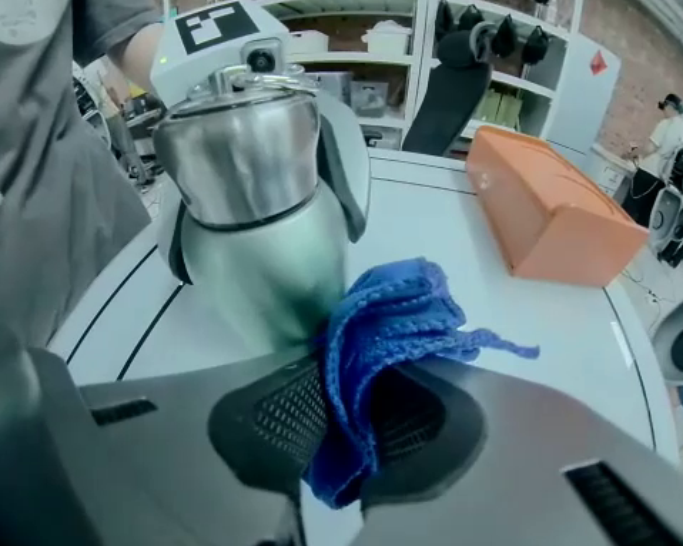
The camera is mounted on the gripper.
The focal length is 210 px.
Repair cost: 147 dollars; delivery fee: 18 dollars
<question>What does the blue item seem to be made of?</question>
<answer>It seems to be made of soft fabric.</answer>
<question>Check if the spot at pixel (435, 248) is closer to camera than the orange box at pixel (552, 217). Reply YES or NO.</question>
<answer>NO.</answer>
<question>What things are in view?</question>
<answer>In view are a gripper, a blue cloth, a white table, an orange container, a metal-topped device, shelves, a chair and people.</answer>
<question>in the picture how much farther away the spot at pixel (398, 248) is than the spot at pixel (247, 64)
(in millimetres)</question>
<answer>110</answer>
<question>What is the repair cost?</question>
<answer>The repair cost is 147 dollars.</answer>
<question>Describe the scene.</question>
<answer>A gripper holds a blue cloth above a white table in a workshop-like room. A shiny metal-topped device with a black-and-white marker stands beyond it, and an orange container sits to the right. Shelves, a dark chair and people are visible in the background.</answer>
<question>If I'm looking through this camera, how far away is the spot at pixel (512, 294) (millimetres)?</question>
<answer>161</answer>
